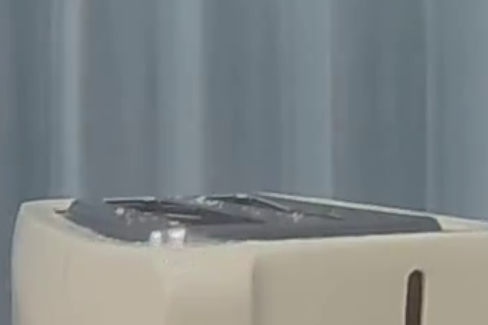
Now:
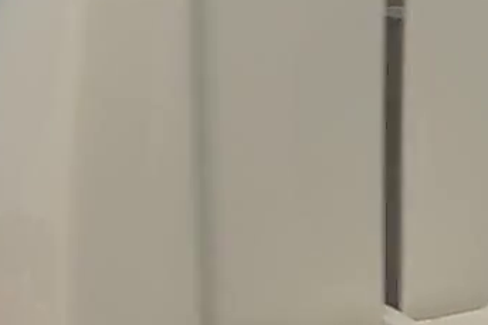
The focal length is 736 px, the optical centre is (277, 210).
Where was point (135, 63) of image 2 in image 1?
out of view
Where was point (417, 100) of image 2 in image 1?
out of view
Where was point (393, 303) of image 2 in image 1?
out of view
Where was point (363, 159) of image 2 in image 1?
out of view
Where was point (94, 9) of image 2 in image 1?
out of view
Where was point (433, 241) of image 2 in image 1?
out of view
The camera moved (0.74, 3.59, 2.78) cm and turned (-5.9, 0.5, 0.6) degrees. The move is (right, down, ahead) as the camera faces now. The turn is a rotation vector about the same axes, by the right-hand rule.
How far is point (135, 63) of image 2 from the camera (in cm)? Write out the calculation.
Match in image 1: out of view, so can't triangulate
Depth by eye ≈ 10.4 cm
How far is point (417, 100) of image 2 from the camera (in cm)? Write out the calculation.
Match in image 1: out of view, so can't triangulate
Depth by eye ≈ 12.8 cm
